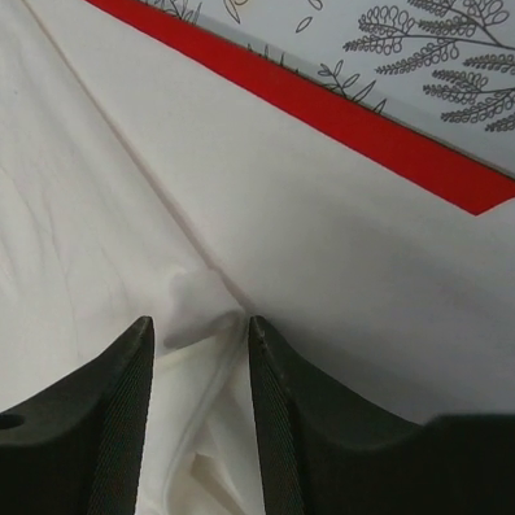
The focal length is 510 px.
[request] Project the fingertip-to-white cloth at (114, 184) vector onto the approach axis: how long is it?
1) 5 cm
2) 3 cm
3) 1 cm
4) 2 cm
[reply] 1
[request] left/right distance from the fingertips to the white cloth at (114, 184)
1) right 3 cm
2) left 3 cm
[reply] 2
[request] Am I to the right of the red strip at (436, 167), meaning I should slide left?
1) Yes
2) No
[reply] 2
